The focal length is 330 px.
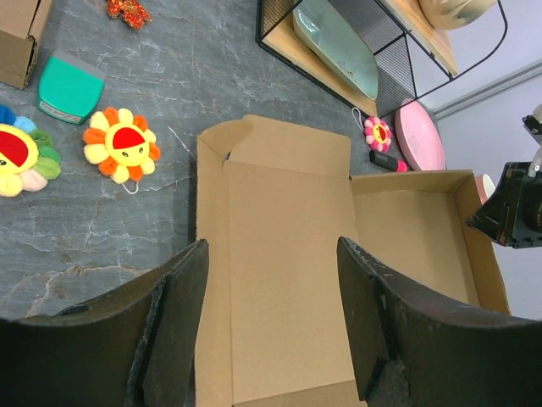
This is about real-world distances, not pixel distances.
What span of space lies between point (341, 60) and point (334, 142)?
24.0cm

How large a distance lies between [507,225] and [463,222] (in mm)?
102

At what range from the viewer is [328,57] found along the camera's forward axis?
1.732 feet

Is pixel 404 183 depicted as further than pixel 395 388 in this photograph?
Yes

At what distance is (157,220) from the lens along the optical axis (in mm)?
310

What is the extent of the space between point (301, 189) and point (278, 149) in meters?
0.057

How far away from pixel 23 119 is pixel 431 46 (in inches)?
20.34

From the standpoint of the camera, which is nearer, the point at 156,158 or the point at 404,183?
the point at 156,158

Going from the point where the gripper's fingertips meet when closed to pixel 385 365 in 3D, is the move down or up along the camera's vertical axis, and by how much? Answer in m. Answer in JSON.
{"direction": "down", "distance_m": 0.023}

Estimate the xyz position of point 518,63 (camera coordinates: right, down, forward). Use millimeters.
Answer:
(591, -344, 799)

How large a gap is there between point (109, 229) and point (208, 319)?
0.379 ft

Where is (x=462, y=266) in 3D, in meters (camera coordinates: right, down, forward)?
(0.267, 0.089, 0.470)

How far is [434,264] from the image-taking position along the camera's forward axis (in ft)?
1.515

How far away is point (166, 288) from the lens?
93 millimetres

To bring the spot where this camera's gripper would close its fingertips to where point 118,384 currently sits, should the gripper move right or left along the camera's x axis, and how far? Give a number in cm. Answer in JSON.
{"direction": "left", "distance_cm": 3.1}

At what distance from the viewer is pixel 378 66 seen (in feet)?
2.494

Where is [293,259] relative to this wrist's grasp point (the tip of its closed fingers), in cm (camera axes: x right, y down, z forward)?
(2.2, 4.3, 22.7)

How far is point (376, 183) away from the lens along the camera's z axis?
1.532 feet

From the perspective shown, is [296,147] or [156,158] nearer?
[156,158]

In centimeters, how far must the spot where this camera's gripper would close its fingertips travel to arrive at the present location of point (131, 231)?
19.0

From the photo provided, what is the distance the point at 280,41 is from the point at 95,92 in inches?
12.17

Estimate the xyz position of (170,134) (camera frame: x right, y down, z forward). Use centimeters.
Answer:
(-10.9, -7.3, 34.5)

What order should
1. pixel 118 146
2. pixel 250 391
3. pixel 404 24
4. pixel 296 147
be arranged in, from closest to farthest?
pixel 118 146 < pixel 250 391 < pixel 296 147 < pixel 404 24

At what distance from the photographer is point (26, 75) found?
0.252m

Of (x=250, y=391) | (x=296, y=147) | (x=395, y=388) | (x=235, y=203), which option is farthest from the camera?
(x=296, y=147)

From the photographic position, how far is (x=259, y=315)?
0.337 meters

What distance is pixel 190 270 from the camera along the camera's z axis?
11.7cm
